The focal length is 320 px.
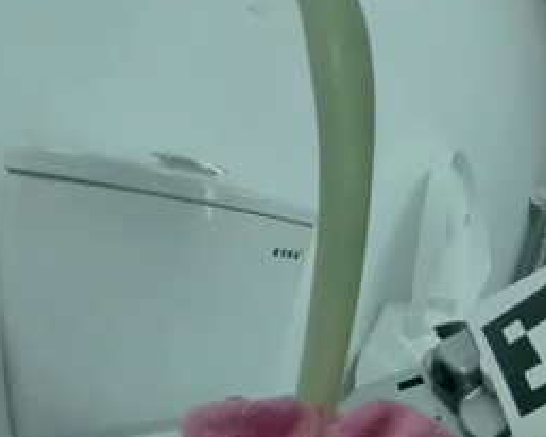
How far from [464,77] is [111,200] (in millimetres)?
1236

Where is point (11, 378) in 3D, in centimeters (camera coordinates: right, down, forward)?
(-26.2, 14.9, 23.6)

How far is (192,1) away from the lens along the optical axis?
49.4 cm

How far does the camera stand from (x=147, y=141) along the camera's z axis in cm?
49.1

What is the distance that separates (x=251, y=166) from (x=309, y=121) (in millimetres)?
169

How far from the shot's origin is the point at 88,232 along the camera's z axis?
0.886 feet

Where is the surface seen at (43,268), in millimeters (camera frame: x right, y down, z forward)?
(-208, 39, 250)

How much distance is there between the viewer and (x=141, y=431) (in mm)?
320

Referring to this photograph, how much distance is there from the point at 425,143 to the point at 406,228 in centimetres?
27.0

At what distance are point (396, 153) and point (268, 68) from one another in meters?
0.450

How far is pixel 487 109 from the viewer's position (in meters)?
1.202

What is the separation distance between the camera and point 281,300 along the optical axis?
418 mm

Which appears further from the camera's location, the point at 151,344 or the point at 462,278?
the point at 462,278

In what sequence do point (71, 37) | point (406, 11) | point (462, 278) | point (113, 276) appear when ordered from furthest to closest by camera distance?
point (462, 278)
point (406, 11)
point (71, 37)
point (113, 276)

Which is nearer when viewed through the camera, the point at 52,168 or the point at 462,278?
the point at 52,168

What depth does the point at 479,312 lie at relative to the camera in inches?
5.56

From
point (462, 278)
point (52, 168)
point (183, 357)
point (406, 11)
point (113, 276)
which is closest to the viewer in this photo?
point (52, 168)

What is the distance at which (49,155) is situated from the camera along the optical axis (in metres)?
0.243

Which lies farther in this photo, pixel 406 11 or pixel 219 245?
pixel 406 11

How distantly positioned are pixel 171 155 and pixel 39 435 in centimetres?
34.9

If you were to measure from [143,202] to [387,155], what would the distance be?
2.349ft

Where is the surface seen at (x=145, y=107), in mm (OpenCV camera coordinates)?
(-197, -180, 482)

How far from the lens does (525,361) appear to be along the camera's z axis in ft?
0.342
